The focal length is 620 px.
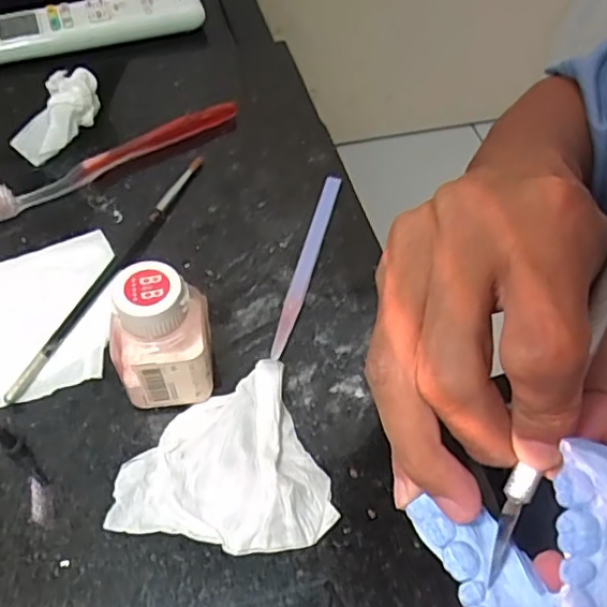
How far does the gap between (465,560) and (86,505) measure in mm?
174

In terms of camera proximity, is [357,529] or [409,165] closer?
[357,529]

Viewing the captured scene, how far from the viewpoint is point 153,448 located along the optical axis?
0.28m

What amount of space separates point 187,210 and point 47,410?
0.14 metres

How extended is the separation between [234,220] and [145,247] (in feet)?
0.18

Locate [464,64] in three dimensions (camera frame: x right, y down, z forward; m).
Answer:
(0.442, -0.652, 1.738)

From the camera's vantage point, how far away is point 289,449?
0.948 ft

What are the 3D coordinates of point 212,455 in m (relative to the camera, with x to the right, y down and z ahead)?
(-0.042, 0.070, 0.283)

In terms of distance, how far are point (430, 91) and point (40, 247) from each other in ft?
5.06

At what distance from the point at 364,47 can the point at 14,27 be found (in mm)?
1170

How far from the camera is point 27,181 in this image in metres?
0.41

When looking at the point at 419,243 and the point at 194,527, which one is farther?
the point at 194,527

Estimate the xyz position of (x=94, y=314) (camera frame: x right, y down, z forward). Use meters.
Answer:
(-0.110, 0.006, 0.326)

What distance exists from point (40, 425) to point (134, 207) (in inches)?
5.71

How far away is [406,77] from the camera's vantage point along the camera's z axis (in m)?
1.63

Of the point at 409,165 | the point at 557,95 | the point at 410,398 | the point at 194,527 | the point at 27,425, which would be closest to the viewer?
the point at 410,398

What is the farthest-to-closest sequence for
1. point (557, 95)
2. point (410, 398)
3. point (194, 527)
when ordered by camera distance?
1. point (557, 95)
2. point (194, 527)
3. point (410, 398)

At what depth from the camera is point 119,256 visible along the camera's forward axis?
35.2 cm

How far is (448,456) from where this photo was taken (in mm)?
176

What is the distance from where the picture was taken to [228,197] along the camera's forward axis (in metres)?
0.39

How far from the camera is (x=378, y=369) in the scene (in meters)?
0.18

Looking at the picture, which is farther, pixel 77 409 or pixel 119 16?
pixel 119 16

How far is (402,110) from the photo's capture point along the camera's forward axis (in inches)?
64.53
